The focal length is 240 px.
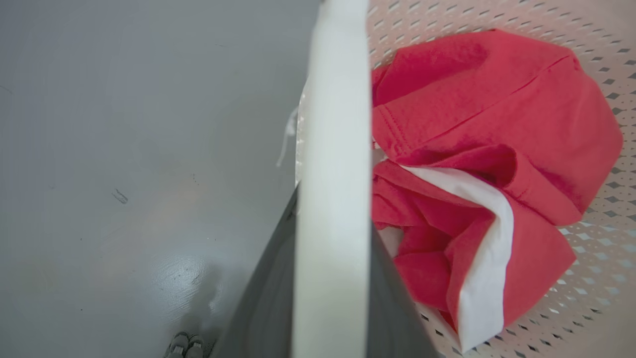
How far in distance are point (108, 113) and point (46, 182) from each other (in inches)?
4.72

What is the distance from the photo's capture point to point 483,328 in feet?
0.451

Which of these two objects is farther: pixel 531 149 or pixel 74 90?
pixel 74 90

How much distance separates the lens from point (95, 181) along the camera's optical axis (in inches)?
12.59

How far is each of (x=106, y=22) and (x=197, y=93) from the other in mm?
151

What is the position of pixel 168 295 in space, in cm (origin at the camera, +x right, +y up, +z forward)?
(-22.2, -18.7, 35.3)

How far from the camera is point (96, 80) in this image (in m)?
0.319

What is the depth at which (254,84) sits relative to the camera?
372 millimetres

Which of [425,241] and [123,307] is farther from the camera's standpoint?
[123,307]

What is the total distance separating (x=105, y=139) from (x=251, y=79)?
219 millimetres

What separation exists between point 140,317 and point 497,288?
0.439 metres

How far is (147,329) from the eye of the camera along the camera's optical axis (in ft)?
1.118

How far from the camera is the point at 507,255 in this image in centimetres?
13.1

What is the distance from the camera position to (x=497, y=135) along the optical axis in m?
0.144

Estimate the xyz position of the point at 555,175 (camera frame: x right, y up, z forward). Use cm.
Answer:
(15.7, -0.3, 15.4)

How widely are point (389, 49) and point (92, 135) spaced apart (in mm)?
390

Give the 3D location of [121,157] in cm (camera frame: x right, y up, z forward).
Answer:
(-27.3, 1.8, 33.1)

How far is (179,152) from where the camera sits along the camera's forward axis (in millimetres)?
355

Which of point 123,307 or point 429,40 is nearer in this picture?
point 429,40

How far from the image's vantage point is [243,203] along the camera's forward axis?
384 mm

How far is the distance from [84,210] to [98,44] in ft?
0.751
